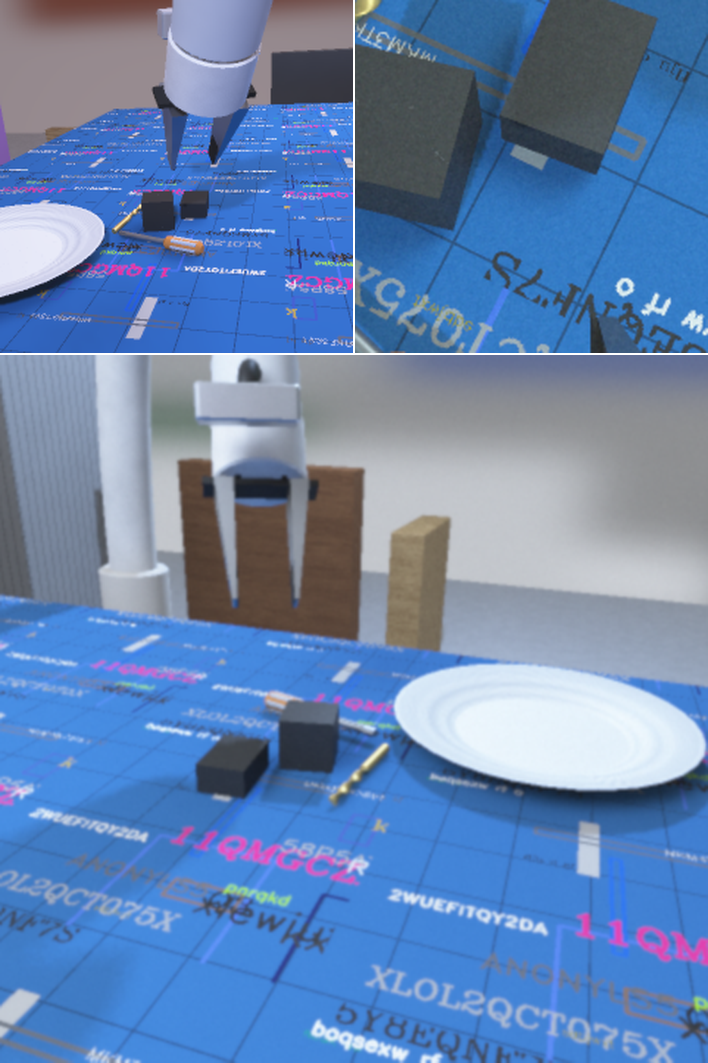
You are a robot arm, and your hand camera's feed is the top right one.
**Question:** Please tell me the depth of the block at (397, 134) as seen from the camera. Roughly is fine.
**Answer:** It's 186 mm away.

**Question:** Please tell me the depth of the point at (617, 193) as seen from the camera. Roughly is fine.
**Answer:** It's 220 mm away.

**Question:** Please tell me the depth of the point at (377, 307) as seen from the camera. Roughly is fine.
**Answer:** It's 208 mm away.

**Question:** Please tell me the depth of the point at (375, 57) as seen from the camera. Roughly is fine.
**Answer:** It's 193 mm away.

